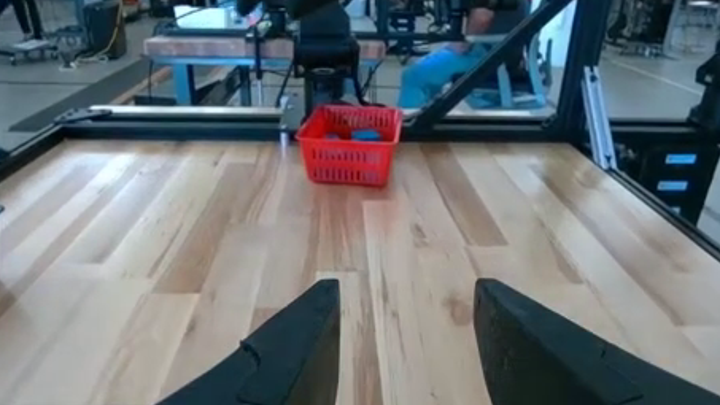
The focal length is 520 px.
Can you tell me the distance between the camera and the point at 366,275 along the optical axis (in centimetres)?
42.7

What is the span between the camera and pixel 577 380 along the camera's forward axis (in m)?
0.06

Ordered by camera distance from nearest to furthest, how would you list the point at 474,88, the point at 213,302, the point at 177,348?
the point at 177,348, the point at 213,302, the point at 474,88

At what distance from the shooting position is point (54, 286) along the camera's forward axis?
40.3 cm

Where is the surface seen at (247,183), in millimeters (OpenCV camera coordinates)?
(-131, -22, 601)

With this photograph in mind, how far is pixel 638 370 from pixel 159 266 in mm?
423

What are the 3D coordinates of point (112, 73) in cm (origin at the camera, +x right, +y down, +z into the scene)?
(-236.9, -122.9, 496.6)

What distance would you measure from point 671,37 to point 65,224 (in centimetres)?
507.9

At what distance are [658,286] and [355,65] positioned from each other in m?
0.46

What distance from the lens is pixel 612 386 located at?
6.1 cm

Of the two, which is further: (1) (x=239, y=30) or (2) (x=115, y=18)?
(2) (x=115, y=18)

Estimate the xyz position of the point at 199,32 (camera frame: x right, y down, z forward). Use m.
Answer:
(-0.525, -0.557, 1.705)

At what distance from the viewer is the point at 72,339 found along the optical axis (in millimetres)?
347

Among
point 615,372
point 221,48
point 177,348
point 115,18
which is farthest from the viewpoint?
point 115,18

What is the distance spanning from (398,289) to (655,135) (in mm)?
565

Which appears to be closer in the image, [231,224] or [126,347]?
[126,347]

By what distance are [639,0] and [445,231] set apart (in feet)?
15.68

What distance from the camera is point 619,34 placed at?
448.4cm

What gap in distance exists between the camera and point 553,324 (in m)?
0.08

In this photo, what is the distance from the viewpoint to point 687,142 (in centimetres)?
76.2

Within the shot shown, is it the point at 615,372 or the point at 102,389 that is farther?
the point at 102,389

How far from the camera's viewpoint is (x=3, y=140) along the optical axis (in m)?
3.27

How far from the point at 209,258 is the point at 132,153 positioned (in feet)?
1.04
